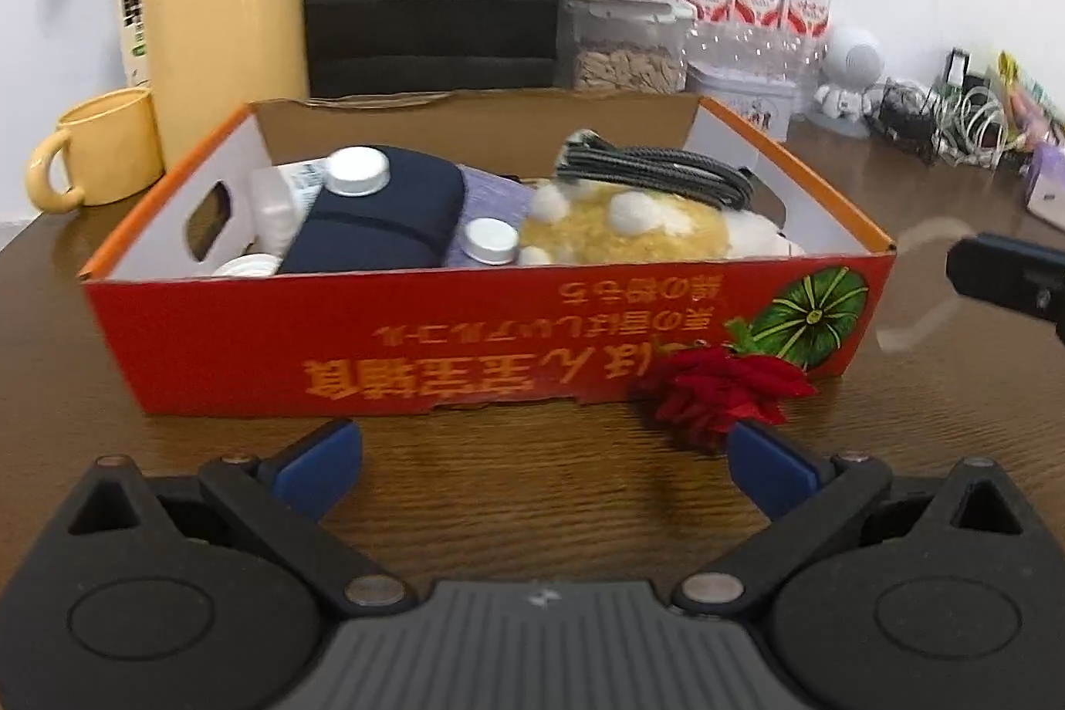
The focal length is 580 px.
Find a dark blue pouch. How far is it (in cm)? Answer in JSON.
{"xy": [380, 221], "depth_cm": 24.7}
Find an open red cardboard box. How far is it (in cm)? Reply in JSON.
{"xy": [473, 336], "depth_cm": 19.8}
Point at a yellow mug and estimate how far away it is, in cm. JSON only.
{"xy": [99, 151], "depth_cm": 35.0}
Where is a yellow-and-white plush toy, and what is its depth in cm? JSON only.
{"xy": [627, 228], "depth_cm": 21.6}
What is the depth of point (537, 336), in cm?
20.2
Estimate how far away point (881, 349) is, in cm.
27.0
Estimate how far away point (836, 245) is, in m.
0.248
